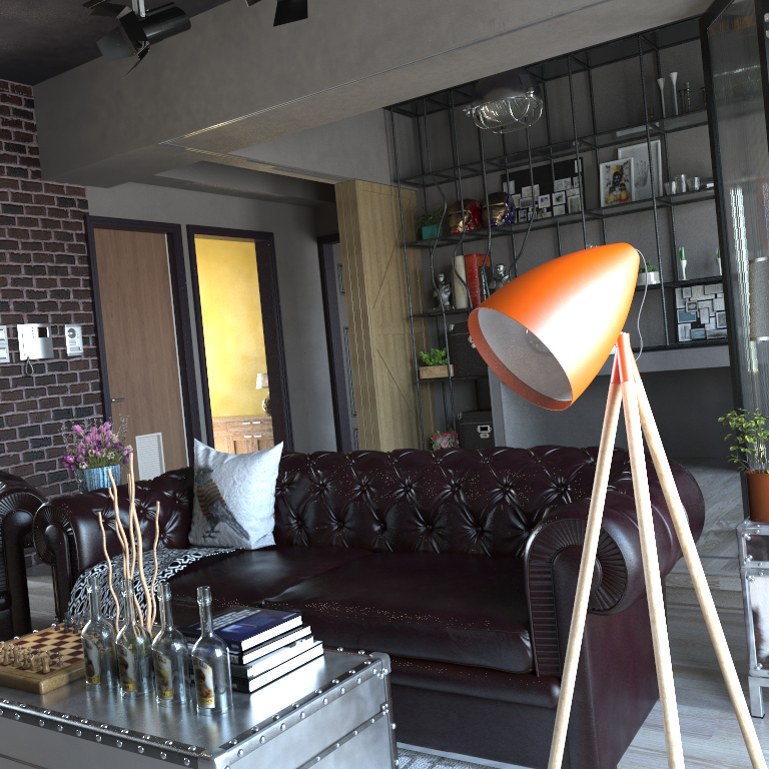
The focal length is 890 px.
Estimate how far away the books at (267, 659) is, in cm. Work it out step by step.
Edge pixels: (231, 674), (313, 644)
Actual span ≈ 23.2 cm
Apparent span = √((313 - 231)² + (674 - 644)²) = 87 px
Depth = focal length · actual span / apparent span = 890 · 23.2 / 87 = 237.3 cm
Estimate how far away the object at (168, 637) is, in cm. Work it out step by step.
Edge pixels: (163, 582), (175, 704)
Actual span ≈ 29.6 cm
Apparent span = √((175 - 163)² + (704 - 582)²) = 123 px
Depth = focal length · actual span / apparent span = 890 · 29.6 / 123 = 214.2 cm
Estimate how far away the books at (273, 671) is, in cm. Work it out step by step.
Edge pixels: (233, 688), (322, 643)
Actual span ≈ 26.4 cm
Apparent span = √((322 - 233)² + (688 - 643)²) = 100 px
Depth = focal length · actual span / apparent span = 890 · 26.4 / 100 = 235.0 cm
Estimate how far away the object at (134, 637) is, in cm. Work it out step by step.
Edge pixels: (129, 581), (136, 695)
Actual span ≈ 28.4 cm
Apparent span = √((136 - 129)² + (695 - 581)²) = 114 px
Depth = focal length · actual span / apparent span = 890 · 28.4 / 114 = 221.7 cm
